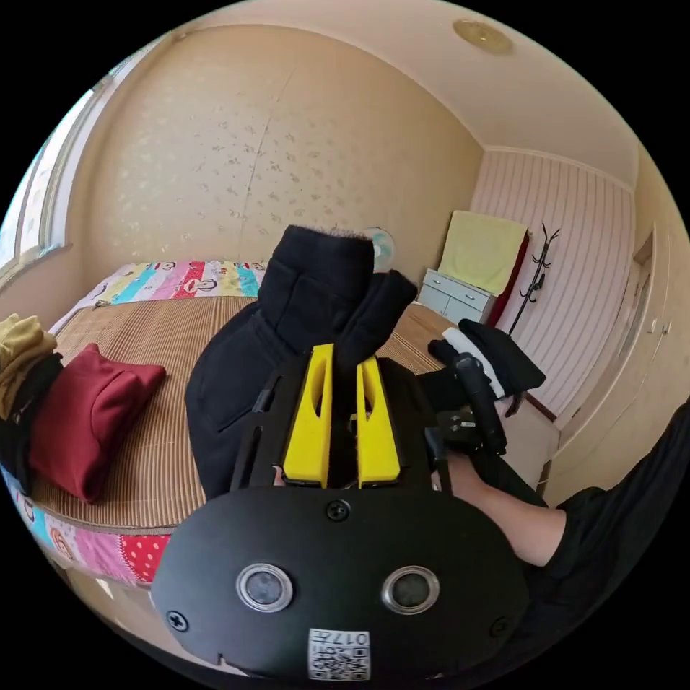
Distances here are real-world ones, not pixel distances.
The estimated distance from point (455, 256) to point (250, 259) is 2.535 metres.
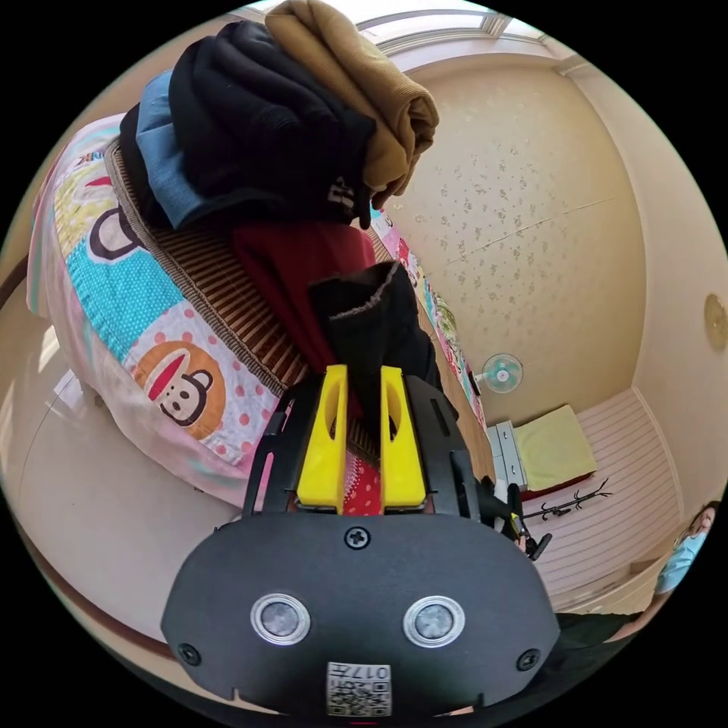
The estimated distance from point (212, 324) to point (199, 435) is 0.099 metres.
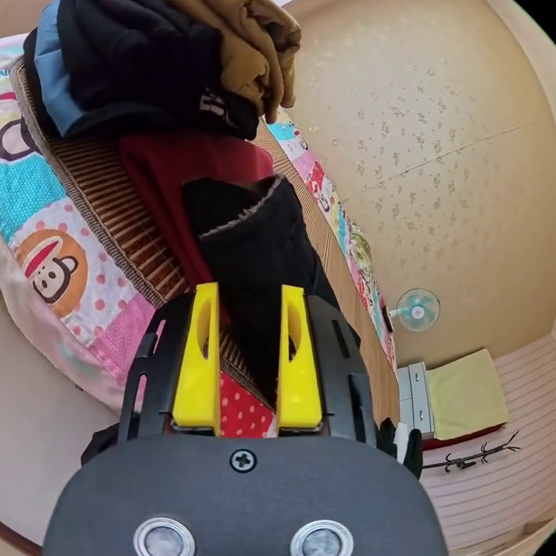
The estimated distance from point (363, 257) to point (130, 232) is 1.680 metres.
